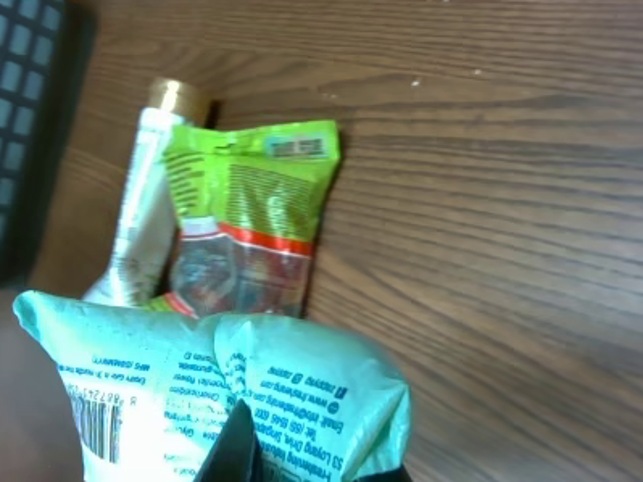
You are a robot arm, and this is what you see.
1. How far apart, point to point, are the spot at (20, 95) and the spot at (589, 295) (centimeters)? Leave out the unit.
51.1
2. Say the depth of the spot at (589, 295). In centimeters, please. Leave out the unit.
24.9
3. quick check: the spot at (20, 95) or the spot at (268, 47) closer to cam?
spot at (268, 47)
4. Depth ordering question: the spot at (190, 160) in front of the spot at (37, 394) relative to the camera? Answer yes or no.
Yes
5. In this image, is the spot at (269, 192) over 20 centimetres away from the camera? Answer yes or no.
Yes
